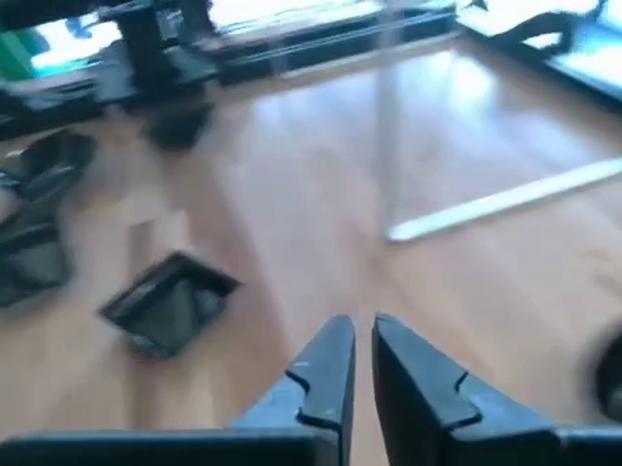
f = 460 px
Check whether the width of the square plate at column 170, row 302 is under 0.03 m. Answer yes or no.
no

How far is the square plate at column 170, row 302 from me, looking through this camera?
roughly 271 mm

